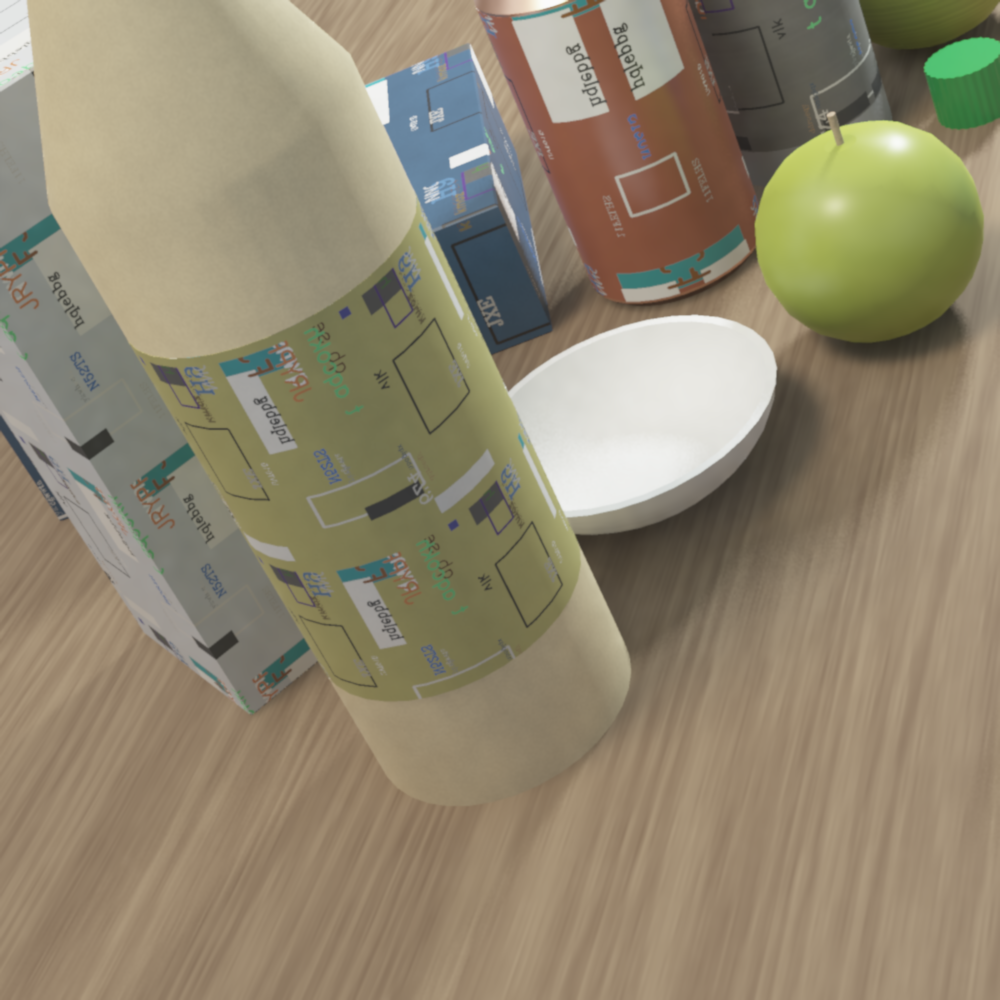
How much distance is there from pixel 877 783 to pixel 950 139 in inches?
12.15

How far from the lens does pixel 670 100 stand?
0.617 meters

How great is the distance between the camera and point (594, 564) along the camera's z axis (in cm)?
55.9

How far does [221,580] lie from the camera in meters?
0.544

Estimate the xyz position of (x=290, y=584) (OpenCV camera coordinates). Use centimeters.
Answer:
(-5.2, 2.1, 46.4)

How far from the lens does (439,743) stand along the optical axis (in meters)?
0.484

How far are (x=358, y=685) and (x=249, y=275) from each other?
0.405 feet

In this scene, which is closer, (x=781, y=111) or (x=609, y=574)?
(x=609, y=574)

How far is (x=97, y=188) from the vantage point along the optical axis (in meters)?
0.399

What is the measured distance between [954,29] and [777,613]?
0.307 m

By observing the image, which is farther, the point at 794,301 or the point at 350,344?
the point at 794,301

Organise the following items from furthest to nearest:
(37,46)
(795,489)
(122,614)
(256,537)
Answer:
(122,614) → (795,489) → (256,537) → (37,46)

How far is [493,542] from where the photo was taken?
458 millimetres

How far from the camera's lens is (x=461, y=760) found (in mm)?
486

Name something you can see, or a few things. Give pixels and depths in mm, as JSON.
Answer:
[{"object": "cap", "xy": [965, 83], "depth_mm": 665}]

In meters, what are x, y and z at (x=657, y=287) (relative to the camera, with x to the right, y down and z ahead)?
(0.055, -0.074, 0.652)

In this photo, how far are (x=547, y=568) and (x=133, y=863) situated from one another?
15.5cm

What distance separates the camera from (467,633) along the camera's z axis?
0.464m
